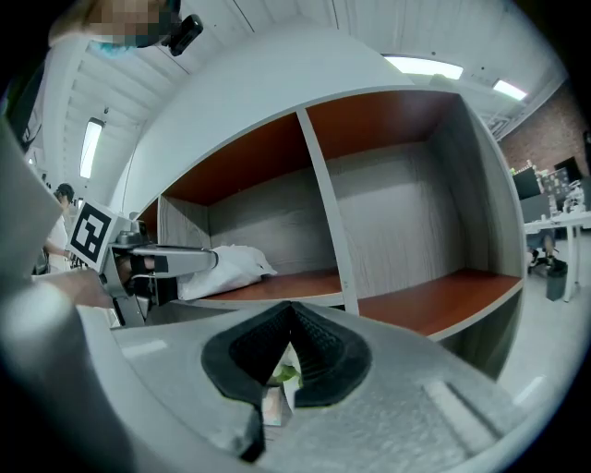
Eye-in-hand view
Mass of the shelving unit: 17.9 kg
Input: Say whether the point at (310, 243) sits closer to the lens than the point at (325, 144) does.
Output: No.
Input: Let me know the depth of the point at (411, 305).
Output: 14.5 cm.
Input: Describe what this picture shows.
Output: A fisheye view over a gripper with black fingertips shows an open shelving unit with reddish-brown boards, a second gripper with a black-and-white marker by a white bag, and a workspace in the background.
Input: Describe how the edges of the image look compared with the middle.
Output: The corners are dark and the edges are curved by a wide fisheye lens, while the middle is well lit.
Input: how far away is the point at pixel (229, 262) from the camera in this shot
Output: 18.0 cm.
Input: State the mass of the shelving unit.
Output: 17.9 kg
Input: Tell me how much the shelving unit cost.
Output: The photo gives no indication of what the shelving unit cost.
